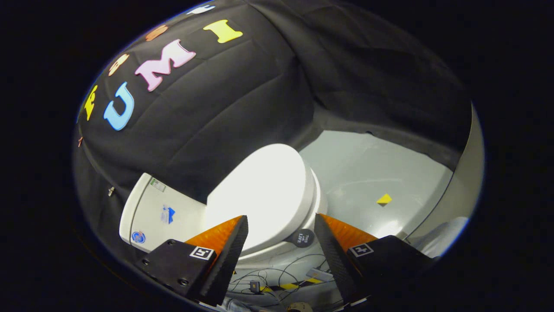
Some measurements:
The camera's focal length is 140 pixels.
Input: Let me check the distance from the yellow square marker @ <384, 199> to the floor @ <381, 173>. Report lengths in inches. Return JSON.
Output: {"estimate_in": 4.8}
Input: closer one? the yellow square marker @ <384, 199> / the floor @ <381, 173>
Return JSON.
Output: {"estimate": "yellow square marker"}
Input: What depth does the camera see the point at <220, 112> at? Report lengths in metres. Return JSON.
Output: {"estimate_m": 0.649}
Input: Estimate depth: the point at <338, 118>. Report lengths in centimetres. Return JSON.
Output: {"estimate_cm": 79.6}
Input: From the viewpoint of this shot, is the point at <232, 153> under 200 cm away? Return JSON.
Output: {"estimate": true}
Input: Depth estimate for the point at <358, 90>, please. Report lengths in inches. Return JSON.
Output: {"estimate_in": 22.4}
